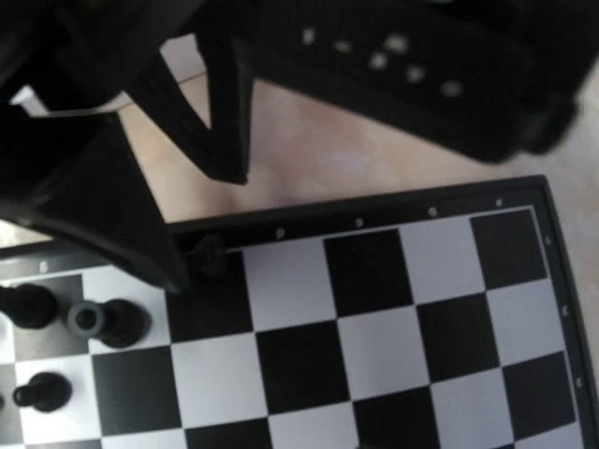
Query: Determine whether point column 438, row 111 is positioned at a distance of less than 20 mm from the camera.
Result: No
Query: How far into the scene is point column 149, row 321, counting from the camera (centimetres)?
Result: I'd estimate 17.3 cm.
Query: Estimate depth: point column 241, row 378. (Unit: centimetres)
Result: Estimated at 17.1 cm.
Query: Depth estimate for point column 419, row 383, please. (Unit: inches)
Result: It's roughly 6.9 in from the lens.
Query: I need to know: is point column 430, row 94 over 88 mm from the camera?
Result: No
